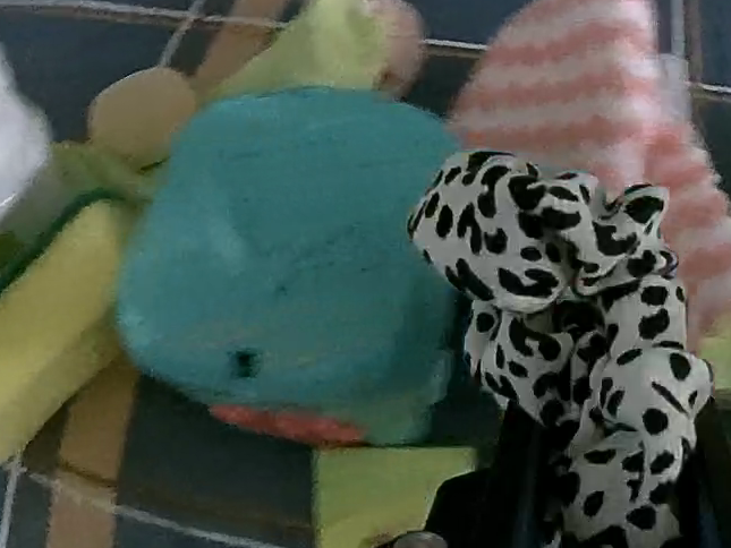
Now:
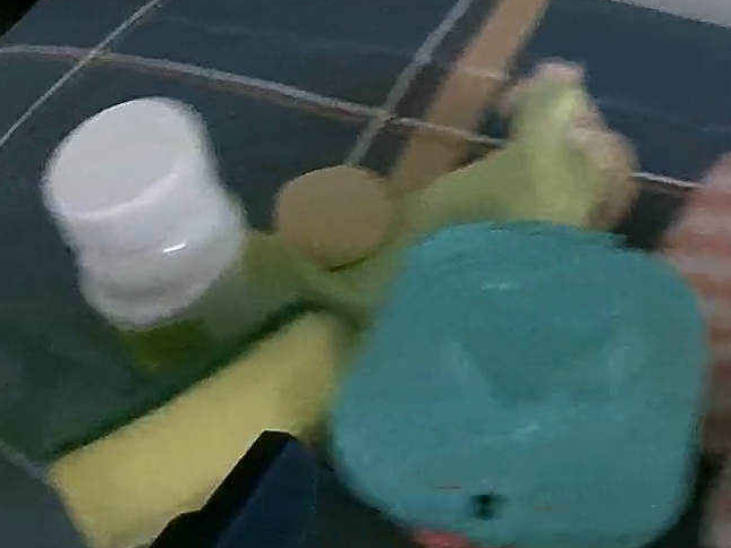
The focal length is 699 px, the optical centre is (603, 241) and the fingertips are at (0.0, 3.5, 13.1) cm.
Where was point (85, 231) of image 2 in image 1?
out of view
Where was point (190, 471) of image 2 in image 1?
[5, 374]
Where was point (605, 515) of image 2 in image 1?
[357, 361]
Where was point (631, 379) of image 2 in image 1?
[380, 225]
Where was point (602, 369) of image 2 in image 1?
[352, 218]
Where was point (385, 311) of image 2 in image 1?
[160, 188]
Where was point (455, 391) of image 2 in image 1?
[215, 254]
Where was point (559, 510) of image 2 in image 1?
[314, 360]
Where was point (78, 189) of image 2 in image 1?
out of view
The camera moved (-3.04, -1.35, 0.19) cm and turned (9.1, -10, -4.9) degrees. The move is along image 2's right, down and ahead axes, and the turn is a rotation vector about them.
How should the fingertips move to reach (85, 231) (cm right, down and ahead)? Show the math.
Same point in image 1: out of view, so can't triangulate
Depth ≈ 15.2 cm
Right of the camera ≈ -14.1 cm
Down from the camera ≈ -0.3 cm
From the fingertips = (right, down, depth) − fingertips = (-14.1, -0.3, 15.2) − (0.0, 3.5, 13.1) = (-14.1, -3.8, 2.1) cm
Would the fingertips close on that exact spot? no
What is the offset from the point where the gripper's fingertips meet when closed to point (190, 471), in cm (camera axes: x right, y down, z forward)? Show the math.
Same point in image 1: (5, 374)
Lens distortion: too large to triangulate
Depth ≈ 14.8 cm
Right of the camera ≈ -10.5 cm
Down from the camera ≈ 5.9 cm
From the fingertips = (right, down, depth) − fingertips = (-10.5, 5.9, 14.8) − (0.0, 3.5, 13.1) = (-10.5, 2.4, 1.7) cm
Would the fingertips close on that exact spot? no
